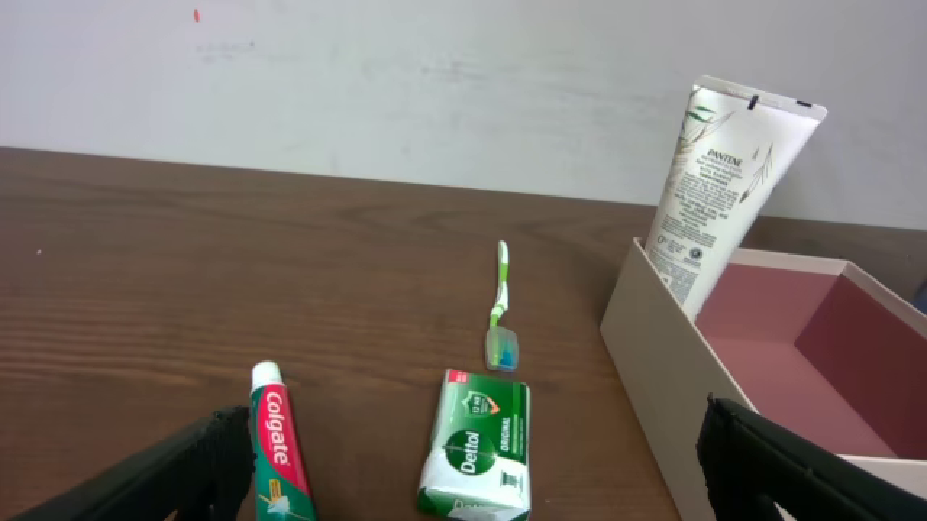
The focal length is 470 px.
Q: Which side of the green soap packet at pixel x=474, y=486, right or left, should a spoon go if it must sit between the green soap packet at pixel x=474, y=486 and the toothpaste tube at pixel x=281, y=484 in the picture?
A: left
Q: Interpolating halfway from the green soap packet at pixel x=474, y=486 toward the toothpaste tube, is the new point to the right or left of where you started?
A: left
